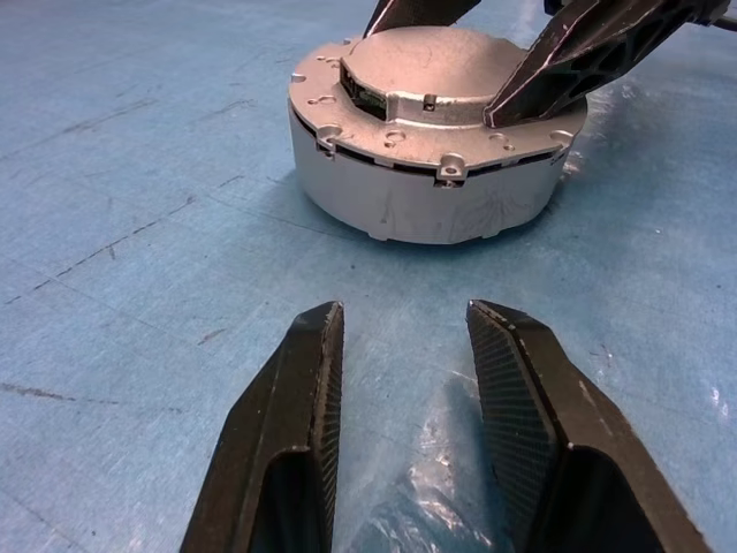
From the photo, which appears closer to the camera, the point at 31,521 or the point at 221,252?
the point at 31,521

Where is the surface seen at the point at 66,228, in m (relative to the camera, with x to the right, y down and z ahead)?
(-0.104, -0.018, 0.152)

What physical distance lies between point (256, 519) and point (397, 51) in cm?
13.3

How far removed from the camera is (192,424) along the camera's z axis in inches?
4.00

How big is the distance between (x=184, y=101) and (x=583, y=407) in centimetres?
22.9

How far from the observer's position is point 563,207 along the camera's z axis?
0.160m

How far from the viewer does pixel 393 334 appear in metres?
0.120

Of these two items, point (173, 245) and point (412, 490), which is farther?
point (173, 245)

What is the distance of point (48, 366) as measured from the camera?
4.44 inches

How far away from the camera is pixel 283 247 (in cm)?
14.6

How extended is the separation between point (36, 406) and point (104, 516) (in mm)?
36

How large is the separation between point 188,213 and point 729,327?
6.68 inches

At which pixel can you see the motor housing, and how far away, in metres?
(426, 196), 0.119 metres

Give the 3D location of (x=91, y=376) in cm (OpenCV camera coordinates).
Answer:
(-6.9, 2.4, 11.1)

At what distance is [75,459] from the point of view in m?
0.096

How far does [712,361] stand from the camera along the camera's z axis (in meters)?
0.113

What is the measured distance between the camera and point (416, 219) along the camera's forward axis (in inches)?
4.91
